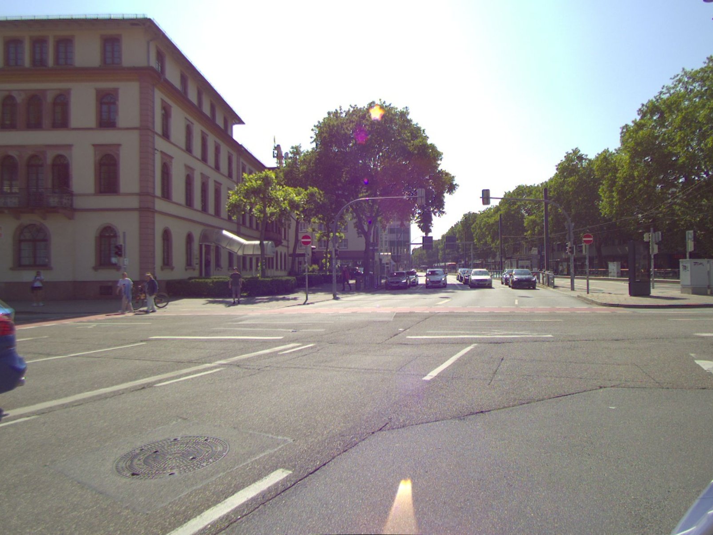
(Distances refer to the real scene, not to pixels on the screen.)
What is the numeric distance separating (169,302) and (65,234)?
28.5 feet

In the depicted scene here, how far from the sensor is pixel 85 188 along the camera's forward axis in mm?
26496

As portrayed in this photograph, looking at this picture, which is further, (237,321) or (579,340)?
(237,321)

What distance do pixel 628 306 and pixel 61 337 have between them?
1850 centimetres

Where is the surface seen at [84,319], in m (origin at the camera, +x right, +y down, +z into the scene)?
(-9.77, 1.79, 16.27)

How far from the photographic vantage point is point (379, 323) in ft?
39.9

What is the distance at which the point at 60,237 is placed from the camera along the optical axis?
1040 inches

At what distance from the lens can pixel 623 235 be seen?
67932mm

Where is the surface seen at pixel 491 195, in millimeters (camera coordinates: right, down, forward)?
(9130, -4693, 29621)

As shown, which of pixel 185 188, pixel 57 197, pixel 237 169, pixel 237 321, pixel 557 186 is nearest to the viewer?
pixel 237 321

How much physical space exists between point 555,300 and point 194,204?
83.2ft

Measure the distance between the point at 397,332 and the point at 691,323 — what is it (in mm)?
7216

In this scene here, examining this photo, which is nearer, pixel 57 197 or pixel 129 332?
pixel 129 332

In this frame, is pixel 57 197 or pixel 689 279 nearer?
pixel 689 279

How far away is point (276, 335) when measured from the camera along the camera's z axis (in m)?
10.5

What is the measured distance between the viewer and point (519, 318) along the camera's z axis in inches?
503

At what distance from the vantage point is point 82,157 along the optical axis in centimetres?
2651

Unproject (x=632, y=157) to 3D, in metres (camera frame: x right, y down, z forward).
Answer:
(29.26, -11.21, 45.77)

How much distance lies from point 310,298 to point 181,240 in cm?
1133

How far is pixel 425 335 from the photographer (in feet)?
31.8

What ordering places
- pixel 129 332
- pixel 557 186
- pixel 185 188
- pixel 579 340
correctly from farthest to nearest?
1. pixel 557 186
2. pixel 185 188
3. pixel 129 332
4. pixel 579 340

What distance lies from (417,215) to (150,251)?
32322 millimetres

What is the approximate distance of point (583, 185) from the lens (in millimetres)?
66595
